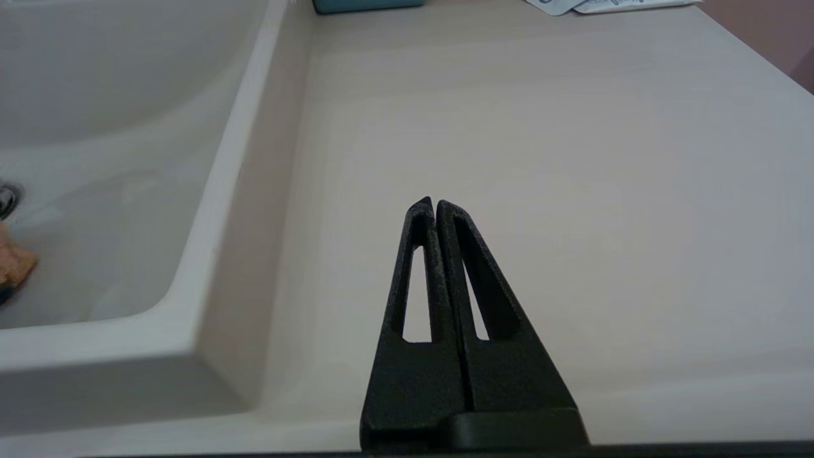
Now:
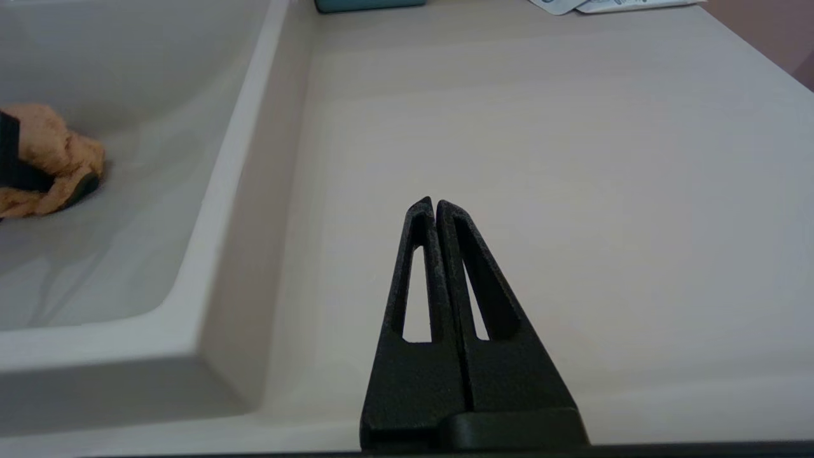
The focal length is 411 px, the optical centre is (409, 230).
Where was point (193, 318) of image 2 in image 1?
[191, 317]
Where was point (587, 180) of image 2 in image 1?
[585, 179]
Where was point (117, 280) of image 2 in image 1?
[116, 281]
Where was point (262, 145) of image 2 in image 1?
[261, 145]
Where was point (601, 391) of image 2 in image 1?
[600, 389]
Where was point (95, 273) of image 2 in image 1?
[94, 274]
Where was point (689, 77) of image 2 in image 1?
[686, 77]
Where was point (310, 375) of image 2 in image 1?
[308, 375]
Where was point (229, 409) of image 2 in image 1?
[228, 409]
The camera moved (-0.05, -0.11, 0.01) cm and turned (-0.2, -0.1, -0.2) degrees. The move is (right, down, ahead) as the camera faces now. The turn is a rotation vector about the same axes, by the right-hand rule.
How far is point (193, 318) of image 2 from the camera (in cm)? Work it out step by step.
In image 1: (191, 317)
Lens distortion: small
Without the rotation = (191, 317) rotated by (0.2, 0.1, 0.2) degrees = (192, 315)
Parallax in y = 315 - 318 = -3 px, too small to triangulate
Depth by eye ≈ 14.9 cm
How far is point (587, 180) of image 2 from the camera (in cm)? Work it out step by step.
In image 1: (585, 179)
Lens distortion: small
Without the rotation = (585, 179) rotated by (0.2, 0.1, 0.2) degrees = (586, 178)
Parallax in y = 178 - 180 = -2 px, too small to triangulate
Depth by eye ≈ 26.2 cm
